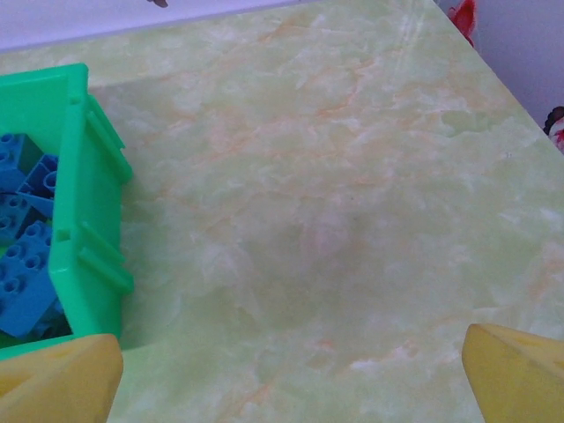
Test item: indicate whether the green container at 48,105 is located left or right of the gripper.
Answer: left
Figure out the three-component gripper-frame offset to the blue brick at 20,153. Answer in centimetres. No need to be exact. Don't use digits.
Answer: left eighteen centimetres / up one centimetre / forward fifteen centimetres
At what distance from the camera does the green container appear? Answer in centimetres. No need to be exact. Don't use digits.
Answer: twenty-two centimetres
